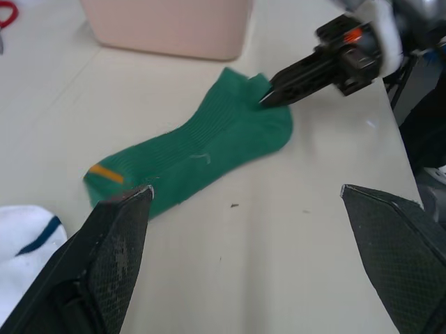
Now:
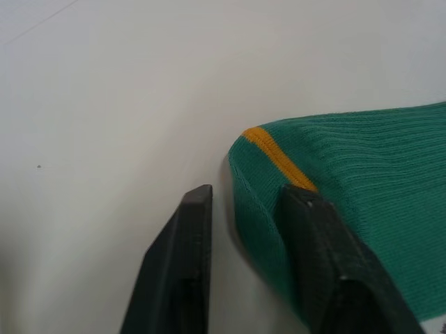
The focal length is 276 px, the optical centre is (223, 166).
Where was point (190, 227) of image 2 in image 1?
on the gripper
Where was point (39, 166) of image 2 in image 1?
[55, 201]
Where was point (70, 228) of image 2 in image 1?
[80, 220]
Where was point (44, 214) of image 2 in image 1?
[66, 218]
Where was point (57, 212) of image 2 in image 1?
[72, 216]
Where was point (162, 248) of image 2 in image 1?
on the gripper
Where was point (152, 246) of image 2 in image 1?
on the gripper
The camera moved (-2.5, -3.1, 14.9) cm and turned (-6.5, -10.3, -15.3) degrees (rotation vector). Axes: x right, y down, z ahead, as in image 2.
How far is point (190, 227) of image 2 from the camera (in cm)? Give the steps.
In image 1: it moves with the camera, so can't triangulate
Depth by eye ≈ 7.0 cm
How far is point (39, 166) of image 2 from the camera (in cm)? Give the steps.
In image 1: (55, 201)
Lens distortion: small
Without the rotation = (55, 201) rotated by (6.5, 10.3, 15.3) degrees = (117, 133)
Parallax in x = 117 - 39 = 78 px
Pixels from centre = 117 - 223 = -106 px
Depth = (focal length * move right - pixels from centre * move ahead) / parallax = (276 * (-2.5) - (-106) * 14.9) / 78 = (-690 - (-1579.4)) / 78 = 889.4 / 78 = 11.4 cm
